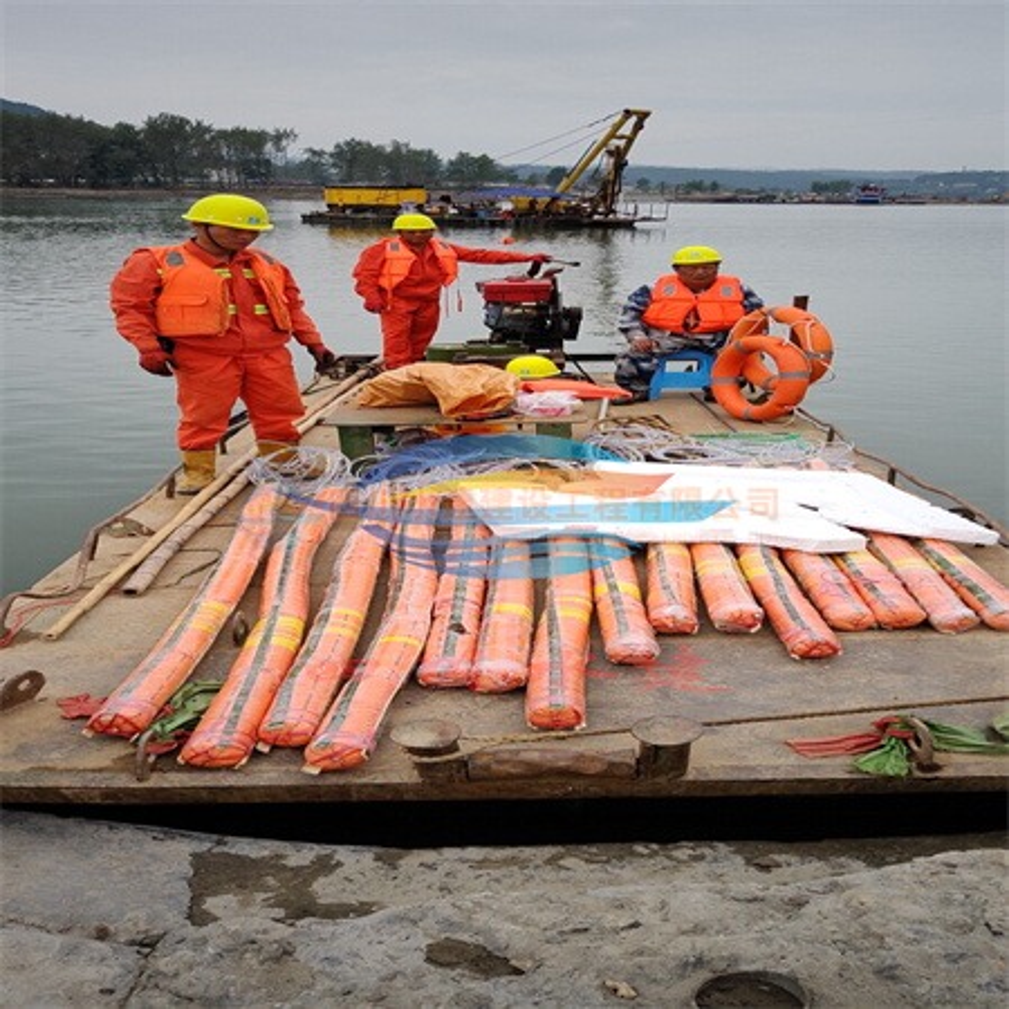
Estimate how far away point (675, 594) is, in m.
3.991
